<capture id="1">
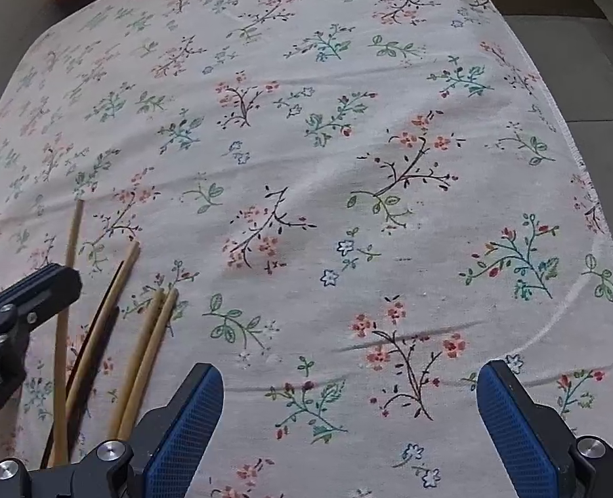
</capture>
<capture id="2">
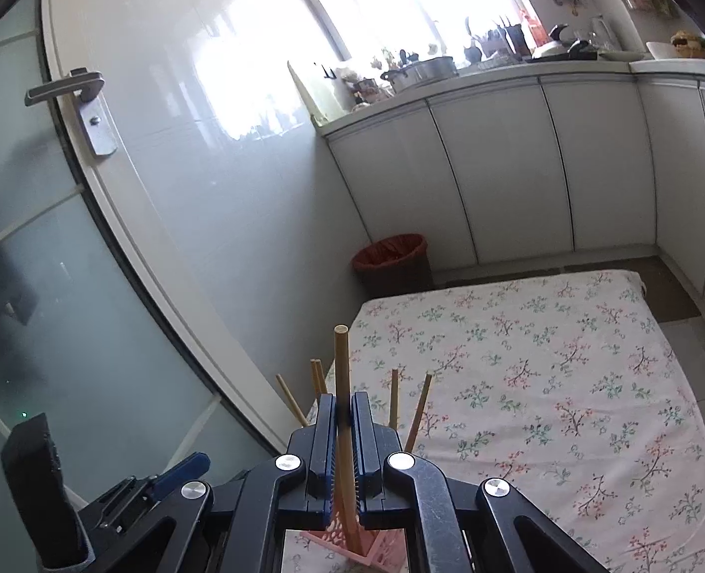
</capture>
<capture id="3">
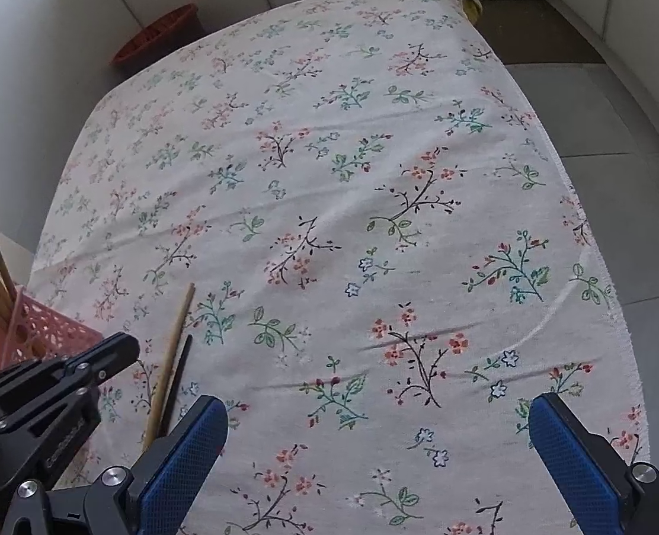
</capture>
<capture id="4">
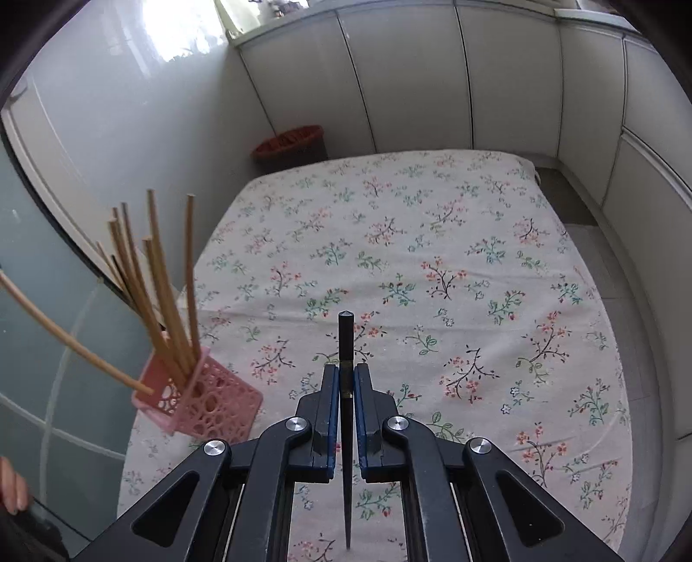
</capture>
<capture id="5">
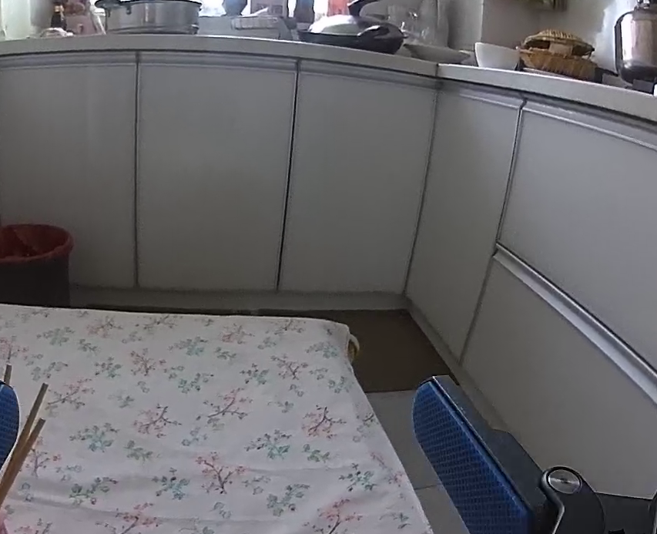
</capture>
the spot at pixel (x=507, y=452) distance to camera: 8.6 centimetres
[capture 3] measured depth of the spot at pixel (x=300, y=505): 17.3 centimetres
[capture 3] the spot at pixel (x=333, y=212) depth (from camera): 25.0 centimetres
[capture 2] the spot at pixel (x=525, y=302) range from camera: 49.7 centimetres
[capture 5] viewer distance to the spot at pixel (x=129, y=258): 119.9 centimetres
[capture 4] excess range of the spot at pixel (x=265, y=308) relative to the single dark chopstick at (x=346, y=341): 21.1 centimetres
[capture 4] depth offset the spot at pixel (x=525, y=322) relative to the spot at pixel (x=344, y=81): -48.4 centimetres
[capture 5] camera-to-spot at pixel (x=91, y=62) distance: 96.7 centimetres
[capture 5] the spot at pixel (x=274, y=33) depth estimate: 142.7 centimetres
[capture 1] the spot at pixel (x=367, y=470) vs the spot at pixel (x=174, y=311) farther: The spot at pixel (x=174, y=311)
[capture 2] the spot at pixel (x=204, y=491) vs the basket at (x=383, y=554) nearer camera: The spot at pixel (x=204, y=491)
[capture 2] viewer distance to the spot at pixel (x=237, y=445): 41.7 centimetres
